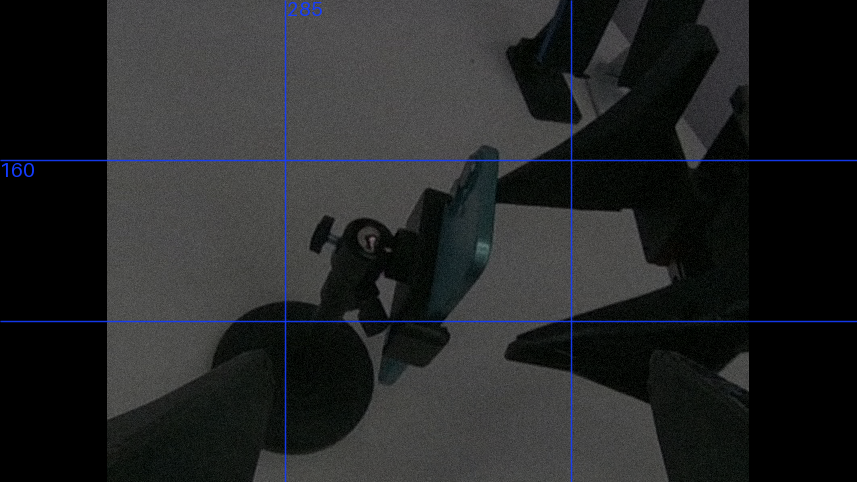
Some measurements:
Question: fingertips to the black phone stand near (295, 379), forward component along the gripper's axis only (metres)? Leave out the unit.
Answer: 0.142

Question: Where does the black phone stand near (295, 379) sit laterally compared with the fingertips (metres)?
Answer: 0.116 to the left

